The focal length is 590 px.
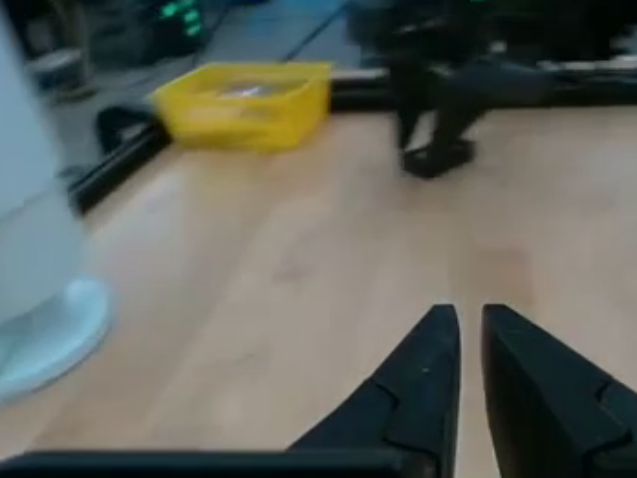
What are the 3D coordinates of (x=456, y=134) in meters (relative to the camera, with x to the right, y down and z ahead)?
(0.107, -0.081, 0.448)

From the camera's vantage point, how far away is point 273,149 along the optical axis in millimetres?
581

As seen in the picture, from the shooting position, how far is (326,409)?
28.3cm

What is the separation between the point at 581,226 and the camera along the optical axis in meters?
0.387

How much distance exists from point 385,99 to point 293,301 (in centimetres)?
34.5

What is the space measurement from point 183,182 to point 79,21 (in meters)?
3.858

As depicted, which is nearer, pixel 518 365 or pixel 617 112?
pixel 518 365

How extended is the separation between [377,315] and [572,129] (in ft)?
1.065

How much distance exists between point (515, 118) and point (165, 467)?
597 mm

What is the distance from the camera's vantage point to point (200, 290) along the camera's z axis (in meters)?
0.388

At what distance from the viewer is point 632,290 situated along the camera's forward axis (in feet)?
1.051

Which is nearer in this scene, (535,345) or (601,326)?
(535,345)

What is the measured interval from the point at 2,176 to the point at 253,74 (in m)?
0.401

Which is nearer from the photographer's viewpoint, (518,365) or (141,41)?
(518,365)

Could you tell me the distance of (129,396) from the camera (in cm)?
31.4

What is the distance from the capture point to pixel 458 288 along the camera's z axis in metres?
0.348

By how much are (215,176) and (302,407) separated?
299mm

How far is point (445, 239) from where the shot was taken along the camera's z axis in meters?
0.398

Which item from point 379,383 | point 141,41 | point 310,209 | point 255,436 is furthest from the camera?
point 141,41

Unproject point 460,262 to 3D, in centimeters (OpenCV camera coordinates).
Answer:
(9.1, 1.5, 37.1)

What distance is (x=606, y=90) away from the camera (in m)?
0.574

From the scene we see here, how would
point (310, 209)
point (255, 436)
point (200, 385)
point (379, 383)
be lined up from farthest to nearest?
1. point (310, 209)
2. point (200, 385)
3. point (255, 436)
4. point (379, 383)

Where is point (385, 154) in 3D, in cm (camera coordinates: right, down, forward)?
(6.2, -7.7, 54.0)
